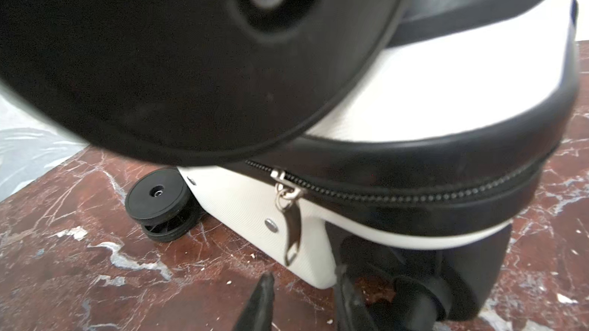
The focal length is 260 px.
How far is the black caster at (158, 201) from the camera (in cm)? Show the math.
Actual size: about 6.6 cm
Edges: (143, 176), (180, 236)
Size in the image = sqrt((180 - 143)^2 + (236 - 176)^2) = 70 px
Distance = focal length * actual size / size in the image = 260 * 6.6 / 70 = 24.5 cm
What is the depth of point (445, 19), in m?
0.060
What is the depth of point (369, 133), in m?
0.066
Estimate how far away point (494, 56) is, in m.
0.064
